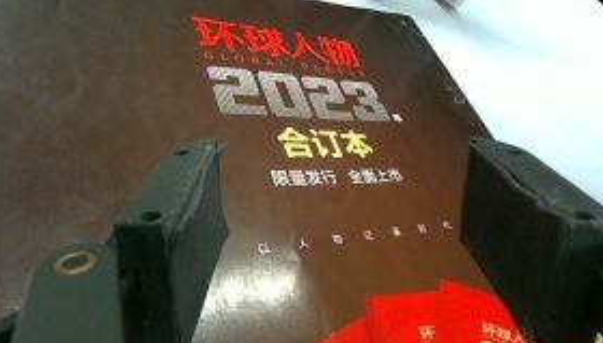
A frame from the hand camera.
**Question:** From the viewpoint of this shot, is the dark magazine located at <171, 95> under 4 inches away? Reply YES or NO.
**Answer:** NO.

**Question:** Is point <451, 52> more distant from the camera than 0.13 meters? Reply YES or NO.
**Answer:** YES.

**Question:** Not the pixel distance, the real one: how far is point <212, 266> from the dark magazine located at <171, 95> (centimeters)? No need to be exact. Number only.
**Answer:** 8

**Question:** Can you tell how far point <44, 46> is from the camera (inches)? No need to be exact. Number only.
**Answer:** 6

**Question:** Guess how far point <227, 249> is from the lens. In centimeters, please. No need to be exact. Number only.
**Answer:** 13

